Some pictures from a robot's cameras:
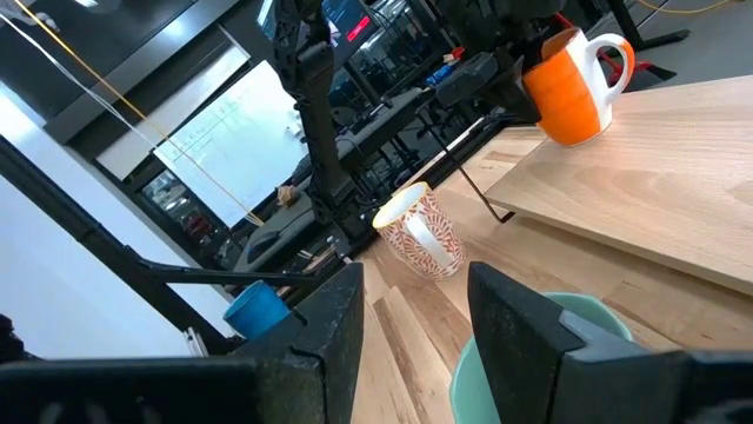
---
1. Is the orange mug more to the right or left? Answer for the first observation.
Right.
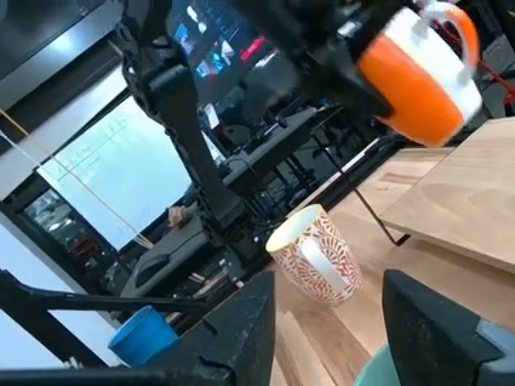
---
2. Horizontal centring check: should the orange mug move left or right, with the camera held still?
Left.
